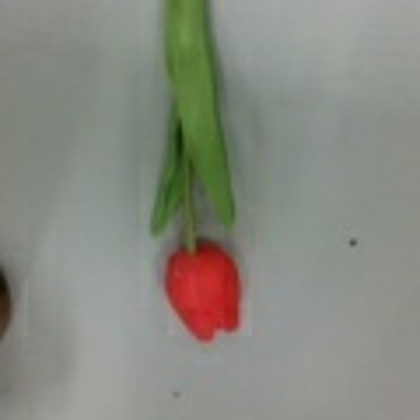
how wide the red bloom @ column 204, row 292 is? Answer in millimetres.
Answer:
31 millimetres
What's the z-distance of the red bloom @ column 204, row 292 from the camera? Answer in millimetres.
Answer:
228 millimetres
